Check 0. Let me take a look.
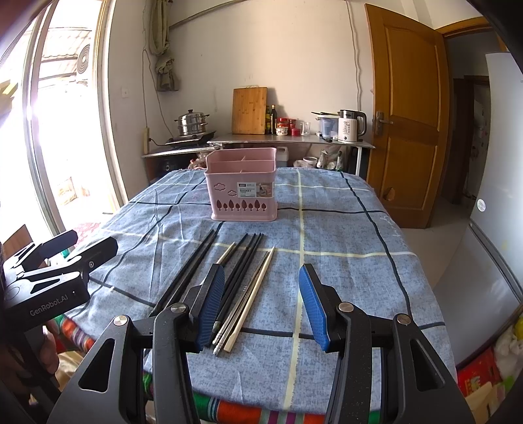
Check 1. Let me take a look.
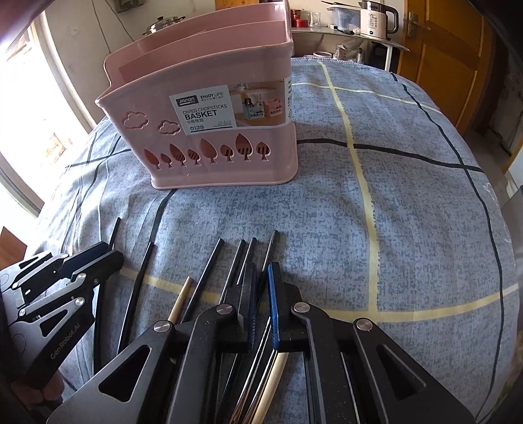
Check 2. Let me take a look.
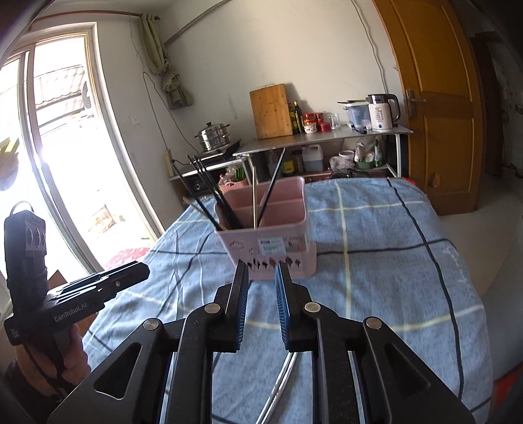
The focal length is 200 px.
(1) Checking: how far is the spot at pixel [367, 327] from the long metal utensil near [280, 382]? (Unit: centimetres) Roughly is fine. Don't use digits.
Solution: twenty centimetres
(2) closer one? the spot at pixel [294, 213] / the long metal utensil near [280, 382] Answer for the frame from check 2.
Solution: the long metal utensil near [280, 382]
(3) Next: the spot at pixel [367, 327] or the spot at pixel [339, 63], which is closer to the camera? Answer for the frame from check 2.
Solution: the spot at pixel [367, 327]
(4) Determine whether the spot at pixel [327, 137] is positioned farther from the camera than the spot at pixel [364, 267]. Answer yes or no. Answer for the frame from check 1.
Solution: yes
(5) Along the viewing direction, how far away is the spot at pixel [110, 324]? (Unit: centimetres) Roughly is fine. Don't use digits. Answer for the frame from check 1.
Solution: eleven centimetres
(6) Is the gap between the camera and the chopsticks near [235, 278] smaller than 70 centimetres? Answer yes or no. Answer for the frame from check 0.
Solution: yes
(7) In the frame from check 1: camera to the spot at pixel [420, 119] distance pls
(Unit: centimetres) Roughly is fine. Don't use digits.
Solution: nineteen centimetres
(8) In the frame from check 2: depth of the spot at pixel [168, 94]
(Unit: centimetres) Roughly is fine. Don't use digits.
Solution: one hundred forty-eight centimetres
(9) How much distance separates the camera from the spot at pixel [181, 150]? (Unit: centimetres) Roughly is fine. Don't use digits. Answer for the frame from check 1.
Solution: fourteen centimetres
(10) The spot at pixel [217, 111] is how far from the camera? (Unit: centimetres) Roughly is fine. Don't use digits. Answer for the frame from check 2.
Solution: one hundred sixty-three centimetres
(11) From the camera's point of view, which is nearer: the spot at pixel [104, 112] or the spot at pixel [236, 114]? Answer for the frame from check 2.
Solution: the spot at pixel [104, 112]
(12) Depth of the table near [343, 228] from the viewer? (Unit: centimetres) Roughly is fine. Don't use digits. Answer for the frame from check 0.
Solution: thirty-nine centimetres
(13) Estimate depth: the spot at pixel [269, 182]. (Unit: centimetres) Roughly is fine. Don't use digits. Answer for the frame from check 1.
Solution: sixteen centimetres
